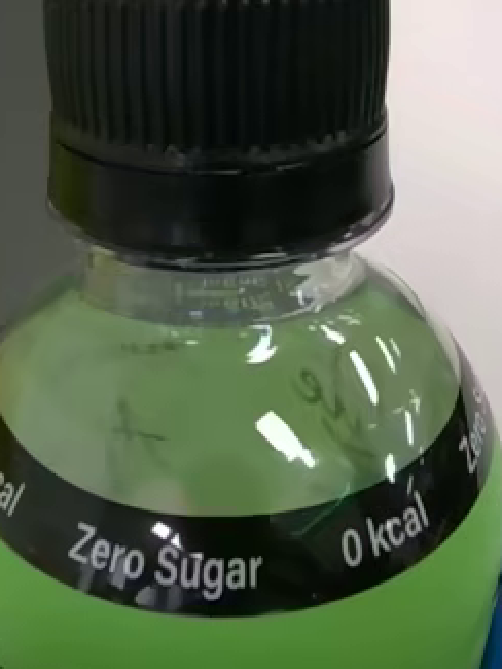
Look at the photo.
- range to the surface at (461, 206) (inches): 16.0
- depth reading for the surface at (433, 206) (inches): 16.1
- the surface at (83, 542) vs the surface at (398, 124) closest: surface at (83, 542)
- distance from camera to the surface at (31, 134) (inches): 9.1
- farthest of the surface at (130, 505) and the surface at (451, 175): surface at (451, 175)
